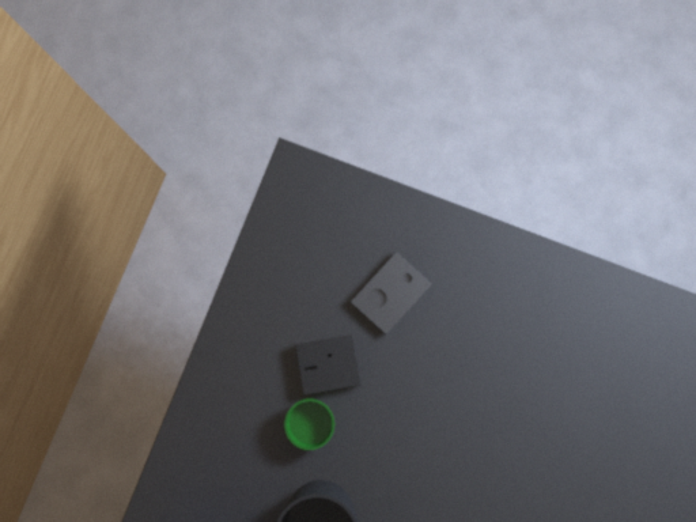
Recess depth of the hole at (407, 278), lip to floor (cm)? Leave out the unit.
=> 0.4
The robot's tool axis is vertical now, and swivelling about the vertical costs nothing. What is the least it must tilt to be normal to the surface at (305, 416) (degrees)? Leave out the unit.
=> 0
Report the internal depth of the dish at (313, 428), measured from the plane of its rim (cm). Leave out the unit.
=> 1.8
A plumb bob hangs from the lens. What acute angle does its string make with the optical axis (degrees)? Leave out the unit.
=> 7
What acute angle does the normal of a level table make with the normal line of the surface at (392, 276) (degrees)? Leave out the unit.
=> 0
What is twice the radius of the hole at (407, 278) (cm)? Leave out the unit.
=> 1.2
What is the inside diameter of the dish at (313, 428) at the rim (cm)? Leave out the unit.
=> 5.3
